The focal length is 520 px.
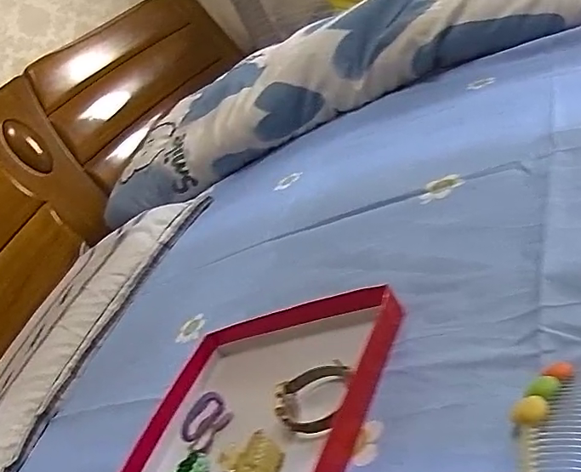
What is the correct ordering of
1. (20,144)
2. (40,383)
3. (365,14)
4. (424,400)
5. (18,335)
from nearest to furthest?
(424,400) → (40,383) → (365,14) → (18,335) → (20,144)

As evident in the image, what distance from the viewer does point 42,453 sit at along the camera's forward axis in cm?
62.7

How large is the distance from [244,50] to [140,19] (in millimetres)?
437

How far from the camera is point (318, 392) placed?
1.210 ft

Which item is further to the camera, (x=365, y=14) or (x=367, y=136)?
(x=365, y=14)

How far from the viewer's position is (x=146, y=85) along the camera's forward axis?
1.574 meters

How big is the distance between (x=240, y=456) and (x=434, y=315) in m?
0.168

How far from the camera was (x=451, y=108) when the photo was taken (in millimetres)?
715

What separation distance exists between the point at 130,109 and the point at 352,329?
1.311 metres

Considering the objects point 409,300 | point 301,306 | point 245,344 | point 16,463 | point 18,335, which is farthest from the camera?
point 18,335

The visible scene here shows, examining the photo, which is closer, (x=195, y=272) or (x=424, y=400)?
(x=424, y=400)

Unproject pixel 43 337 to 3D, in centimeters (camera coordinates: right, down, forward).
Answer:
(-43.1, 14.0, 82.6)

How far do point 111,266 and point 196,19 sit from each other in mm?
1225

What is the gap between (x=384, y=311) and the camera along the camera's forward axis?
365 millimetres

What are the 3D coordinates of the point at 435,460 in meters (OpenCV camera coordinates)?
(0.076, 0.119, 0.254)

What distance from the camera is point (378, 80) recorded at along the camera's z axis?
3.068ft

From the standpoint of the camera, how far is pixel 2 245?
113.6 centimetres

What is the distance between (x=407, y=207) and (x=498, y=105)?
0.234 m

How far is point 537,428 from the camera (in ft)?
0.735

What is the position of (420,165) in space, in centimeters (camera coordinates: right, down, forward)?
(14.6, -8.5, 59.8)

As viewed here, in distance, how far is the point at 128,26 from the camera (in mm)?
1593

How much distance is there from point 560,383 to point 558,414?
0.064 feet

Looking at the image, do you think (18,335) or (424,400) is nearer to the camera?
(424,400)
